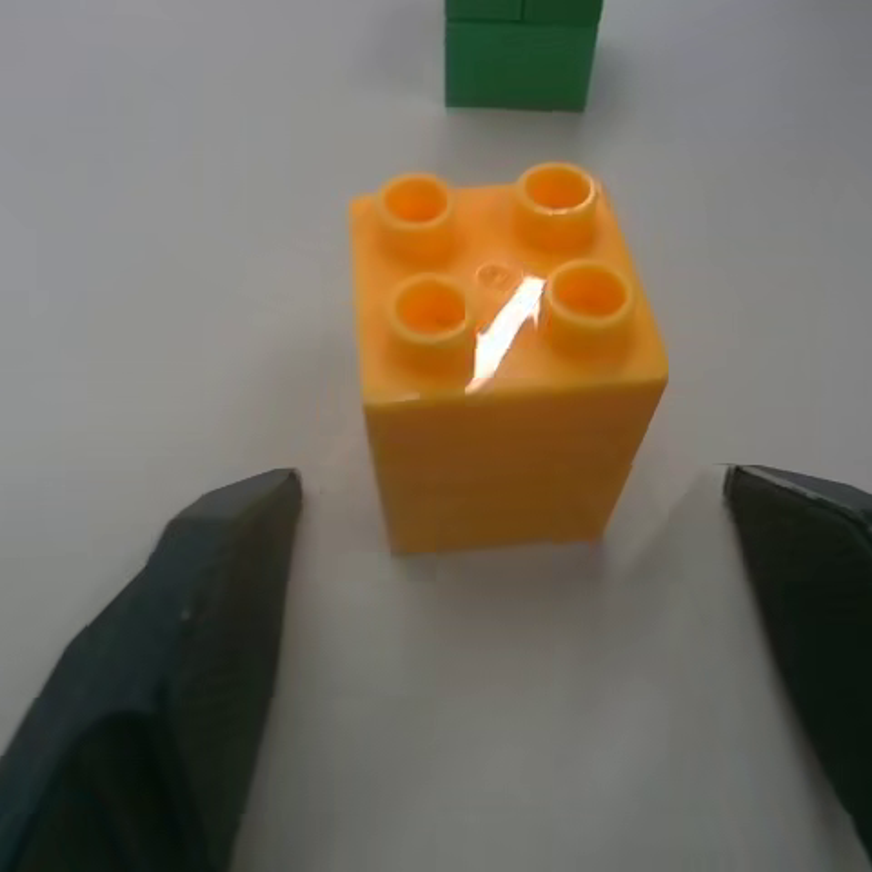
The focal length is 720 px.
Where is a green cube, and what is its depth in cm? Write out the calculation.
Position in the image: (502, 64)
Opposite edges: (446, 64), (592, 67)
Size in the image = sqrt((592 - 446)^2 + (67 - 64)^2) = 146 px
Actual size: about 2.9 cm
Depth = focal length * actual size / size in the image = 720 * 2.9 / 146 = 14.3 cm
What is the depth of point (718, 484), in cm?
10.3
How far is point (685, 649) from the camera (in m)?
0.091
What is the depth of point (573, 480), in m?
0.084
